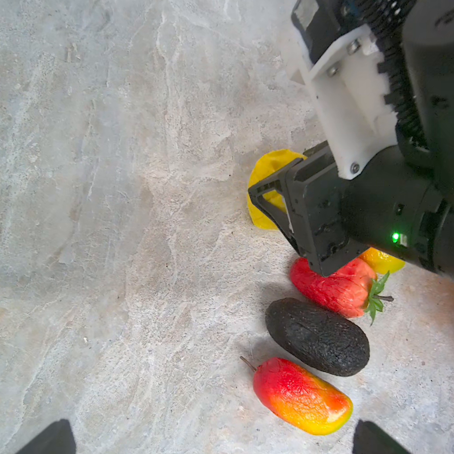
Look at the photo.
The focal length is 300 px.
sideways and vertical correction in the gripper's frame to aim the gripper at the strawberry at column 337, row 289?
right by 4.6 inches, then down by 2.5 inches

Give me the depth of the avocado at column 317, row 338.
10.5 inches

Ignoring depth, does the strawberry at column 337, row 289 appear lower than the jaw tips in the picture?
no

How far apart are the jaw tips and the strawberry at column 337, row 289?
8.7 inches

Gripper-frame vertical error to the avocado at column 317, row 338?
down by 3.6 inches

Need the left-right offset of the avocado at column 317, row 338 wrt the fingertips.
right by 3.6 inches

